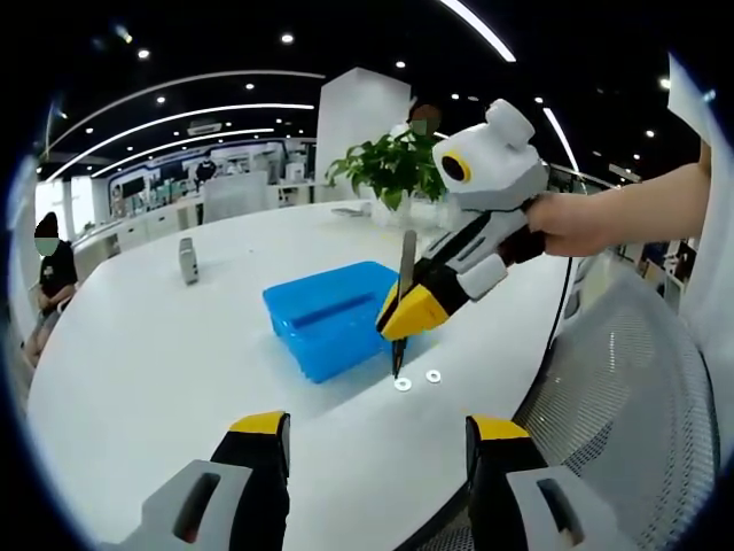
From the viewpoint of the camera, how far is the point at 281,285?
26.6 cm

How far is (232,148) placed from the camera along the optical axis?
3256 mm

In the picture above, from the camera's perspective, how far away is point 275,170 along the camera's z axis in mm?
3104

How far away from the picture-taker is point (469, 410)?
0.659 feet

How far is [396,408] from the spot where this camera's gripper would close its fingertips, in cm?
9.7

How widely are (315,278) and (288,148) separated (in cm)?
484.1

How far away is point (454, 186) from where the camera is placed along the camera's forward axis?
6.89 inches

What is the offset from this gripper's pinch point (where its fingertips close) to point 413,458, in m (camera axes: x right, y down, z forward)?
(0.023, 0.067, 0.044)

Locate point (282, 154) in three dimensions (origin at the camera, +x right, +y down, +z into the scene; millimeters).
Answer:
(-1886, -2793, 3818)

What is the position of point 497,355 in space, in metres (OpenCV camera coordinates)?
(0.145, 0.070, 0.270)

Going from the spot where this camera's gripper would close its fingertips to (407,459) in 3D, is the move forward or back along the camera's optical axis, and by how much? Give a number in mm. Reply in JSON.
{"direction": "forward", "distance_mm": 43}

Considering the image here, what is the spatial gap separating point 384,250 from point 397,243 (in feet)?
0.224

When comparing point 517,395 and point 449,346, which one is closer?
point 517,395

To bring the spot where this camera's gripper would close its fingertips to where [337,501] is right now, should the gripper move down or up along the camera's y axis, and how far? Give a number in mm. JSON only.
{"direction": "down", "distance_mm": 83}

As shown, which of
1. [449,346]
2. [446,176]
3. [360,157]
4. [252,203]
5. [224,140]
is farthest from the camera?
[224,140]

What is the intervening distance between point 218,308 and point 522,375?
42.6 centimetres

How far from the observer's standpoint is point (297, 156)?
12.959 ft

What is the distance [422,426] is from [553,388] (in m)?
0.167

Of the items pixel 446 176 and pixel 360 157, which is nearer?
pixel 446 176

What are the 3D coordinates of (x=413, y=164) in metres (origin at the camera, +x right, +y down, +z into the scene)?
(0.095, -0.382, 0.612)

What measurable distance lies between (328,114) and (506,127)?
3262 millimetres

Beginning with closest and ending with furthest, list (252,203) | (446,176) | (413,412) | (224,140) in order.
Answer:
(446,176) < (413,412) < (252,203) < (224,140)

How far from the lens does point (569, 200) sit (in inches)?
5.27

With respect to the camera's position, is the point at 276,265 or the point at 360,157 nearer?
the point at 276,265

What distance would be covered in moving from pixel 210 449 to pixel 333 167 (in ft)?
2.888

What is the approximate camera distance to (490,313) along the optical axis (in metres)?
0.352

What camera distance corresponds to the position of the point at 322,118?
246.6cm
